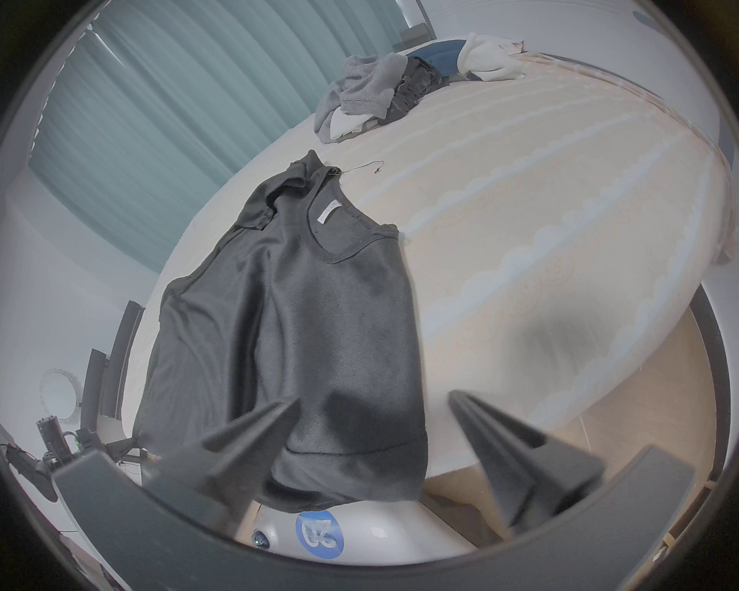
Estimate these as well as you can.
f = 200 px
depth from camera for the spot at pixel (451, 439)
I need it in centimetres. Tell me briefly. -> The depth is 8.5 cm.
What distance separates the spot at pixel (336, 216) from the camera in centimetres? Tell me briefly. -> Roughly 20.0 cm from the viewpoint.
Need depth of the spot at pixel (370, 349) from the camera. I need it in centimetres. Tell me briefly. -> 11.3 cm, roughly.
